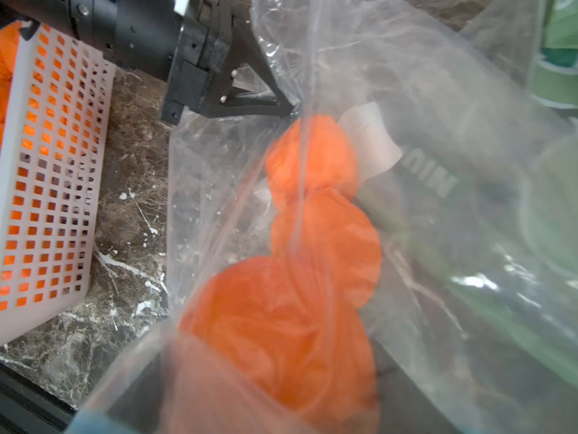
Along the direction of approach, how far does the white basket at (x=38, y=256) lie ahead of the tips? 101mm.
Which way, and how far, should the hand shift sideways to be centered on the white basket? Left: 196mm.
